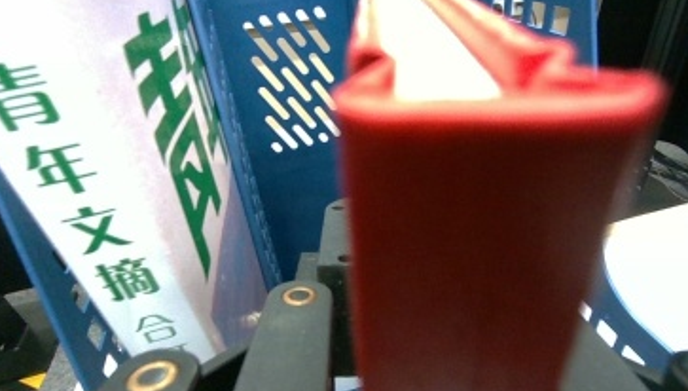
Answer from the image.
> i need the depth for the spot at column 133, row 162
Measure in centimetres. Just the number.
7.0
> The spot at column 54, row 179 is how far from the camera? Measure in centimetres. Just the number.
6.3
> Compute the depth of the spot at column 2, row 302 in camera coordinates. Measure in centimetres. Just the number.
115.0
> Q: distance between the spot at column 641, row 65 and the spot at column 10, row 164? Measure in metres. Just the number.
1.576
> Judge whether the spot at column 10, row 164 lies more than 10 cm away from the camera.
No.
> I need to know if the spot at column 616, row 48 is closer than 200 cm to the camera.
Yes.
